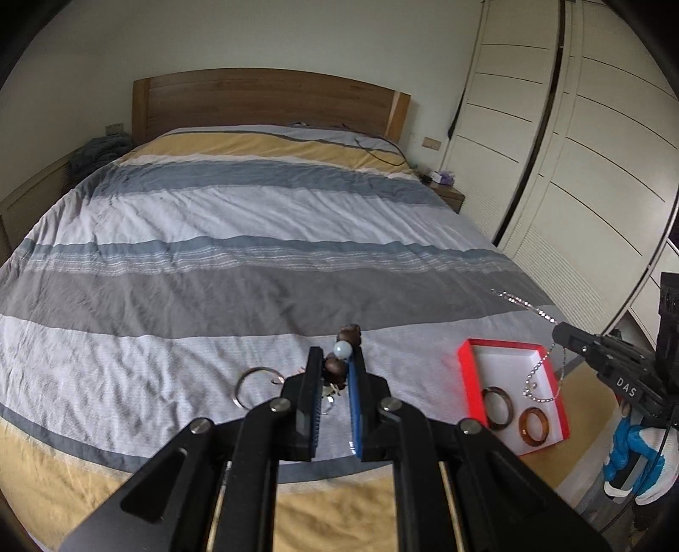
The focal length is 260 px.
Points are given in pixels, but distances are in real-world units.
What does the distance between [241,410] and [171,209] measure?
0.580 meters

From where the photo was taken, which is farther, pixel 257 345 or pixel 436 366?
pixel 436 366

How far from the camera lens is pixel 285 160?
106.0 cm

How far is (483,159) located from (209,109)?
1.850 m

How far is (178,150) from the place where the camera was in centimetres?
95.8

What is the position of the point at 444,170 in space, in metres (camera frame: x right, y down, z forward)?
(0.897, -0.950, 1.874)

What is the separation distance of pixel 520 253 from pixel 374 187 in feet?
3.351

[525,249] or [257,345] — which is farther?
[525,249]

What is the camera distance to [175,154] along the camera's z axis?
0.941m

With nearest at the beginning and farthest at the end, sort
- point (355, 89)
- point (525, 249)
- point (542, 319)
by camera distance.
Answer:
point (542, 319), point (525, 249), point (355, 89)

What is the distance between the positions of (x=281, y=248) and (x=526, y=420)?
57.1 centimetres

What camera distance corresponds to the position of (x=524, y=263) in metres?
1.256

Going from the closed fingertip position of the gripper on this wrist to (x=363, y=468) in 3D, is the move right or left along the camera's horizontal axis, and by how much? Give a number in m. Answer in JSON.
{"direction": "right", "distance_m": 0.031}

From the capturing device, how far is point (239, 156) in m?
1.019

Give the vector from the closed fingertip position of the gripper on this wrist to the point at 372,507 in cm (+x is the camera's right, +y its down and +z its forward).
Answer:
(4.0, 20.7, 7.6)

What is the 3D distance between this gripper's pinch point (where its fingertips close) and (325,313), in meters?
0.287

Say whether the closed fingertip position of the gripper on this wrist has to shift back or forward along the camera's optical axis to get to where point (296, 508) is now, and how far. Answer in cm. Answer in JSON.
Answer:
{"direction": "forward", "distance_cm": 6.3}

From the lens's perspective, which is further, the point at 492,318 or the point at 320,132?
the point at 320,132

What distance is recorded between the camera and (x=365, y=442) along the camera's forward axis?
6.3 centimetres

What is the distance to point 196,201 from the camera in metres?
0.639

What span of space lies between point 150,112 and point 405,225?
169.9 cm

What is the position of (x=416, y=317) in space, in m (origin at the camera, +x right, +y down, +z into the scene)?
(0.142, 0.057, 0.446)

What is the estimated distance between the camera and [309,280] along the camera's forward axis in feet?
1.541

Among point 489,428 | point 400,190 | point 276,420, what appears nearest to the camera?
point 276,420

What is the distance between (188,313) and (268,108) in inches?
58.71

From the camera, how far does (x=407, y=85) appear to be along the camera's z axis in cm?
140.1

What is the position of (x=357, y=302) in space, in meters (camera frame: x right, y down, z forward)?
(0.037, 0.029, 0.448)
